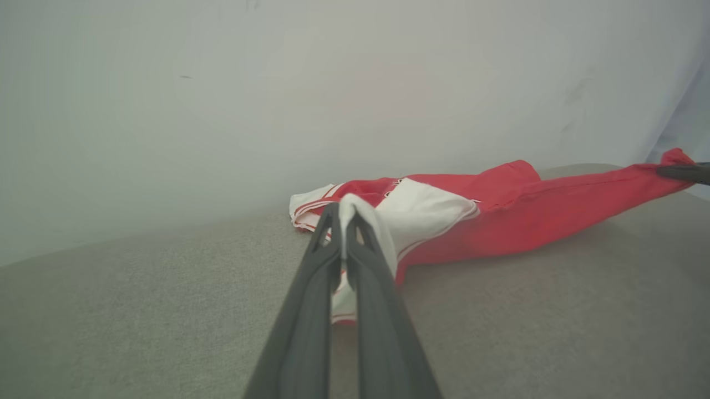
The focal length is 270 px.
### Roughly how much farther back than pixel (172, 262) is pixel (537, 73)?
29.2 centimetres

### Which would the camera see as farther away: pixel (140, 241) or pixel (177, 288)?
pixel (140, 241)

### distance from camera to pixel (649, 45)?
63.5 centimetres

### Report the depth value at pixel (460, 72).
52.0 centimetres

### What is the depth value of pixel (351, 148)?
52.3 centimetres

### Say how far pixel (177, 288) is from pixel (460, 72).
55.9 centimetres

